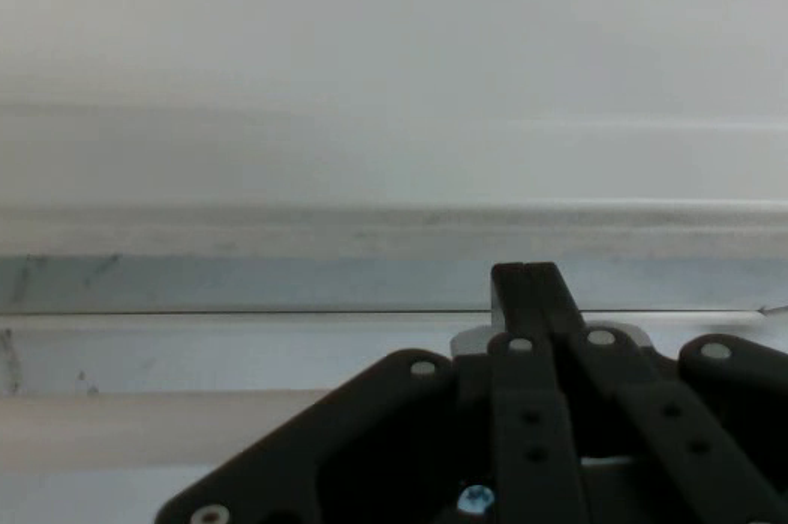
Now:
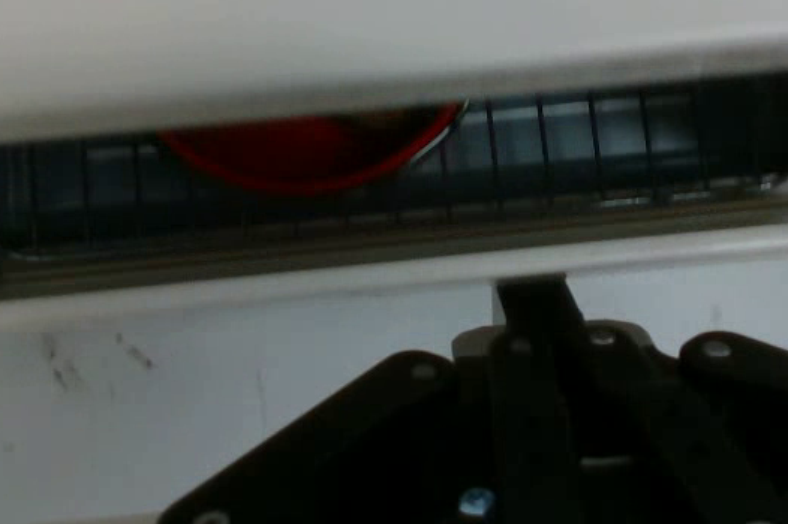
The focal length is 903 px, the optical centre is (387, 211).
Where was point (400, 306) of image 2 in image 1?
[343, 369]
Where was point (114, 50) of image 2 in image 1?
[201, 166]
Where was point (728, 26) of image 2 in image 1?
[637, 197]
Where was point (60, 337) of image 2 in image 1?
[26, 370]
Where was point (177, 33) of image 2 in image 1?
[248, 159]
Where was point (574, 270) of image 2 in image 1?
hidden
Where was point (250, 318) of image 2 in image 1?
[206, 368]
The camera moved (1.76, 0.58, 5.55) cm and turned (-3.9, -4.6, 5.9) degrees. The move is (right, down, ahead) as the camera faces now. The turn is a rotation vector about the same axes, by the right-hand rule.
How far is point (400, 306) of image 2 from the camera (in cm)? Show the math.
In image 1: (343, 369)
Lens distortion: small
Corrected for the turn = (343, 369) rotated by (3.9, 4.6, -5.9) degrees = (429, 306)
Parallax in x = 429 - 400 = 29 px
Pixels from centre = 429 - 387 = 42 px
Depth = (focal length · move right - pixels from centre · move ahead) / parallax = (903 · 1.76 - 42 · 5.55) / 29 = (1589.28 - 233.1) / 29 = 1356.18 / 29 = 46.8 cm
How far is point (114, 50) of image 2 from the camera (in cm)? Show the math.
In image 1: (201, 166)
Lens distortion: small
Corrected for the turn = (201, 166) rotated by (3.9, 4.6, -5.9) degrees = (268, 121)
Parallax in x = 268 - 114 = 154 px
Pixels from centre = 268 - 387 = -119 px
Depth = (focal length · move right - pixels from centre · move ahead) / parallax = (903 · 1.76 - (-119) · 5.55) / 154 = (1589.28 - (-660.45)) / 154 = 2249.73 / 154 = 14.6 cm
